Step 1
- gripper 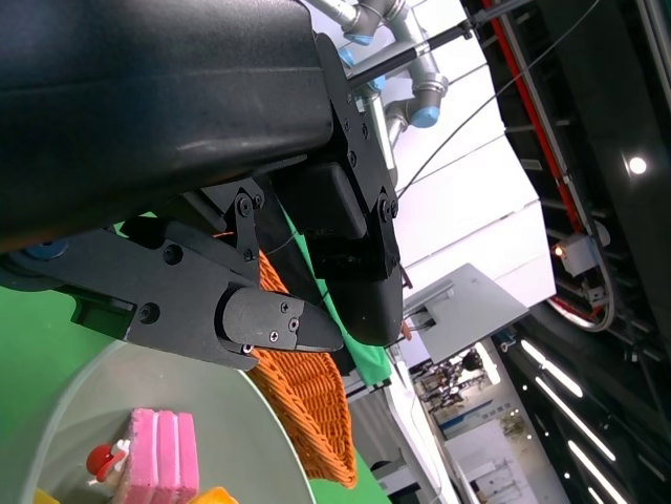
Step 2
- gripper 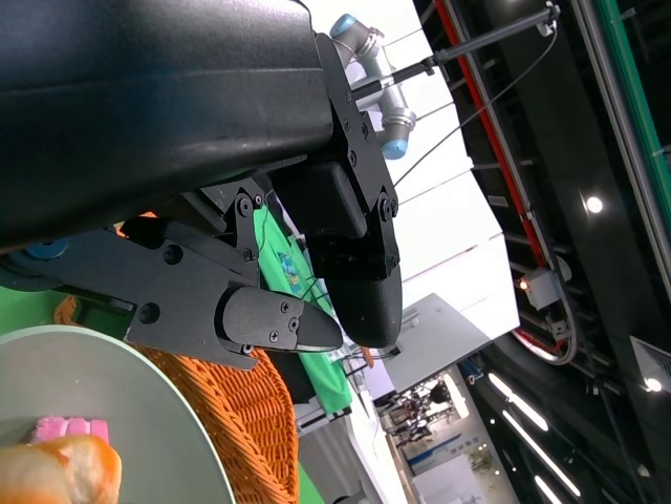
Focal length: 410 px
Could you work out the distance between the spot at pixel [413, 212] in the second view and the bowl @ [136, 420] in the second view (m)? 1.77
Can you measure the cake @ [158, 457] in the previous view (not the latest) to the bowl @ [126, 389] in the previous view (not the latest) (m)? 0.04
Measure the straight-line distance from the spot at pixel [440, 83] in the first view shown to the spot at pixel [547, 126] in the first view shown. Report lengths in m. 3.02
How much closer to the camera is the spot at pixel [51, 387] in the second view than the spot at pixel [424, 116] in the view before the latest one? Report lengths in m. 1.34
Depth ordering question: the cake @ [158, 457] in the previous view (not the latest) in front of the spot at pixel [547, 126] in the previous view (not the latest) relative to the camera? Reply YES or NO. YES.
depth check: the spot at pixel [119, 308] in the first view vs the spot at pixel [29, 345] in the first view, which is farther spot at pixel [29, 345] in the first view
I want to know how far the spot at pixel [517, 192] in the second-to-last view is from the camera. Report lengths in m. 1.96
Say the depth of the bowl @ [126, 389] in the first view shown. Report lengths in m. 0.22
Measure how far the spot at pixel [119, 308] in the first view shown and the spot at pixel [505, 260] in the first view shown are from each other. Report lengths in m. 2.22
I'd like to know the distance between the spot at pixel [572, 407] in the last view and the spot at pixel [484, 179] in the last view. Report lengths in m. 3.07
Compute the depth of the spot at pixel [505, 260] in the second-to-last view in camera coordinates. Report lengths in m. 2.13
